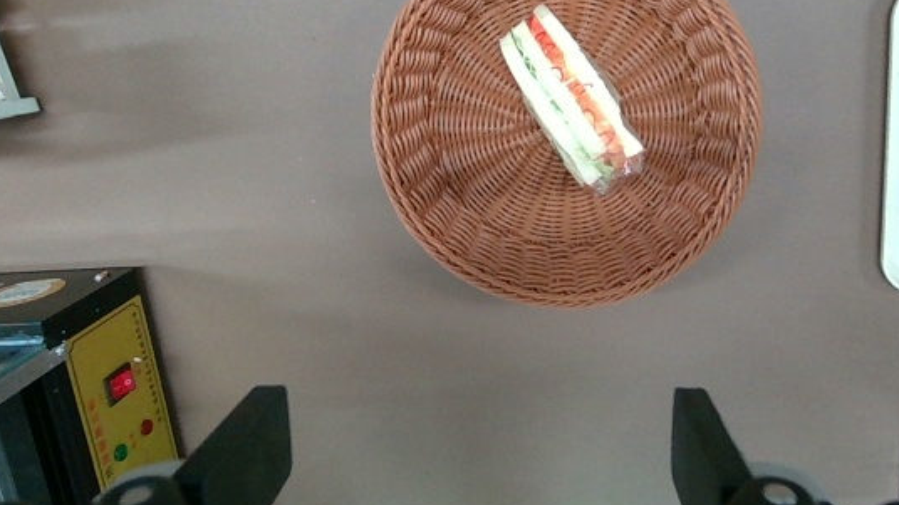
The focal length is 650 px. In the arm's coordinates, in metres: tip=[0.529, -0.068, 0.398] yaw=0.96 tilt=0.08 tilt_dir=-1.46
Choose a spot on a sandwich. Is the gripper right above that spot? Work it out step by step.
Sandwich: pixel (571, 99)
Spot straight below the gripper: (543, 151)
Offset right in the image ≈ 0.022 m
Offset up in the image ≈ 0.049 m
Image right, in the arm's axes = (cos(yaw), sin(yaw)) = (cos(0.96), sin(0.96)) = (0.574, 0.819)
Image up, in the arm's axes = (-sin(yaw), cos(yaw)) = (-0.819, 0.574)
Move = offset right * image right + offset up * image up = 0.022 * (0.574, 0.819) + 0.049 * (-0.819, 0.574) = (-0.028, 0.046) m
Target = tip + move = (0.529, -0.068) + (-0.028, 0.046) = (0.501, -0.022) m
Length of the move = sqrt((-0.028)^2 + 0.046^2) = 0.054 m
Lined up (within 0.02 m)? 0.054 >= 0.02, so no
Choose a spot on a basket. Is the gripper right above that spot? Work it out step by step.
Basket: pixel (445, 163)
Spot straight below the gripper: (543, 151)
Offset right in the image ≈ -0.083 m
Offset up in the image ≈ -0.010 m
Image right, in the arm's axes = (cos(yaw), sin(yaw)) = (cos(0.96), sin(0.96)) = (0.574, 0.819)
Image up, in the arm's axes = (-sin(yaw), cos(yaw)) = (-0.819, 0.574)
Move = offset right * image right + offset up * image up = -0.083 * (0.574, 0.819) + (-0.010) * (-0.819, 0.574) = (-0.039, -0.074) m
Target = tip + move = (0.529, -0.068) + (-0.039, -0.074) = (0.490, -0.142) m
Length of the move = sqrt((-0.039)^2 + (-0.074)^2) = 0.084 m
Lined up (within 0.02 m)? 0.084 >= 0.02, so no
